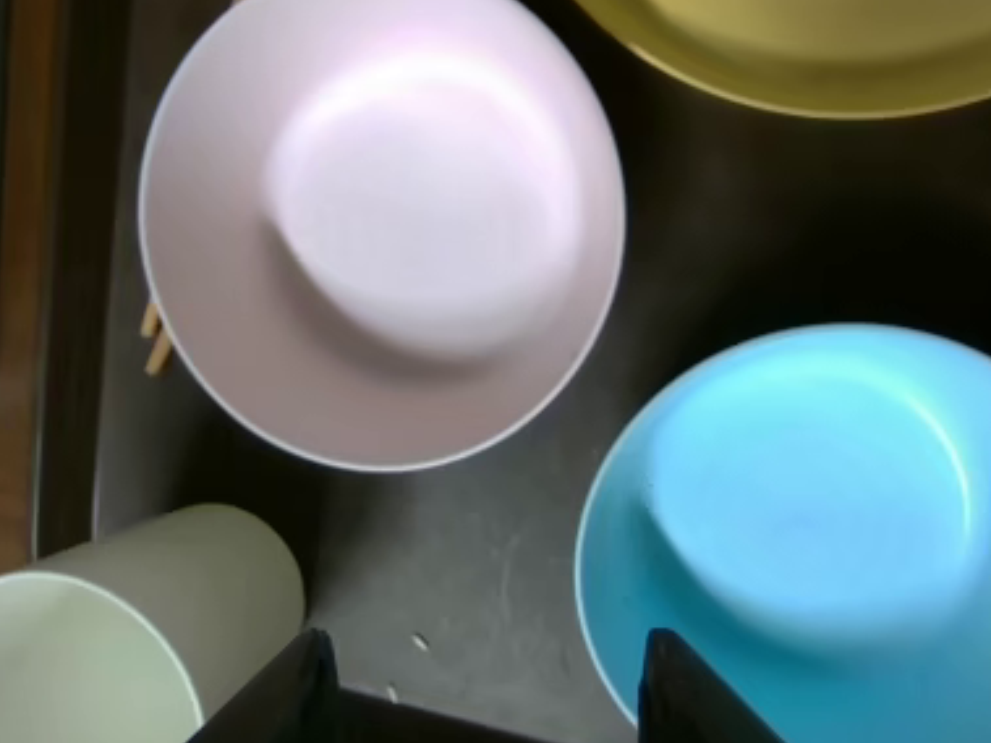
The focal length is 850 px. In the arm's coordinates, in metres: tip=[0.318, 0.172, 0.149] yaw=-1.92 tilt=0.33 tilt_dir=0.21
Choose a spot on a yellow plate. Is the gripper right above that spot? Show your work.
Yellow plate: at (856, 22)
Where the gripper would land: (579, 436)
Error right in the image: about 0.068 m
Error up in the image: about 0.111 m
Image right, in the arm's axes = (cos(yaw), sin(yaw)) = (cos(-1.92), sin(-1.92)) = (-0.342, -0.940)
Image up, in the arm's axes = (-sin(yaw), cos(yaw)) = (0.940, -0.342)
Move = error right * image right + error up * image up = 0.068 * (-0.342, -0.940) + 0.111 * (0.940, -0.342) = (0.081, -0.102) m
New position = tip + move = (0.318, 0.172) + (0.081, -0.102) = (0.399, 0.070) m
Length of the move = sqrt(0.081^2 + (-0.102)^2) = 0.130 m
Lined up (within 0.02 m)? 0.130 >= 0.02, so no
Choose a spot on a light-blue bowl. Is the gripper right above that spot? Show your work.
Light-blue bowl: at (848, 519)
Where the gripper would land: (579, 436)
Error right in the image: about 0.075 m
Error up in the image: about -0.019 m
Image right, in the arm's axes = (cos(yaw), sin(yaw)) = (cos(-1.92), sin(-1.92)) = (-0.342, -0.940)
Image up, in the arm's axes = (-sin(yaw), cos(yaw)) = (0.940, -0.342)
Move = error right * image right + error up * image up = 0.075 * (-0.342, -0.940) + (-0.019) * (0.940, -0.342) = (-0.044, -0.064) m
New position = tip + move = (0.318, 0.172) + (-0.044, -0.064) = (0.274, 0.108) m
Length of the move = sqrt((-0.044)^2 + (-0.064)^2) = 0.078 m
Lined up (within 0.02 m)? 0.078 >= 0.02, so no
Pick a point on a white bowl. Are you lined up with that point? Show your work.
White bowl: at (385, 192)
Where the gripper would land: (579, 436)
Error right in the image: about -0.057 m
Error up in the image: about 0.070 m
Image right, in the arm's axes = (cos(yaw), sin(yaw)) = (cos(-1.92), sin(-1.92)) = (-0.342, -0.940)
Image up, in the arm's axes = (-sin(yaw), cos(yaw)) = (0.940, -0.342)
Move = error right * image right + error up * image up = -0.057 * (-0.342, -0.940) + 0.070 * (0.940, -0.342) = (0.085, 0.030) m
New position = tip + move = (0.318, 0.172) + (0.085, 0.030) = (0.403, 0.202) m
Length of the move = sqrt(0.085^2 + 0.030^2) = 0.090 m
Lined up (within 0.02 m)? 0.090 >= 0.02, so no
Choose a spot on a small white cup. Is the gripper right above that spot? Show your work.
Small white cup: at (100, 647)
Where the gripper would land: (579, 436)
Error right in the image: about -0.126 m
Error up in the image: about -0.055 m
Image right, in the arm's axes = (cos(yaw), sin(yaw)) = (cos(-1.92), sin(-1.92)) = (-0.342, -0.940)
Image up, in the arm's axes = (-sin(yaw), cos(yaw)) = (0.940, -0.342)
Move = error right * image right + error up * image up = -0.126 * (-0.342, -0.940) + (-0.055) * (0.940, -0.342) = (-0.009, 0.137) m
New position = tip + move = (0.318, 0.172) + (-0.009, 0.137) = (0.309, 0.309) m
Length of the move = sqrt((-0.009)^2 + 0.137^2) = 0.137 m
Lined up (within 0.02 m)? 0.137 >= 0.02, so no
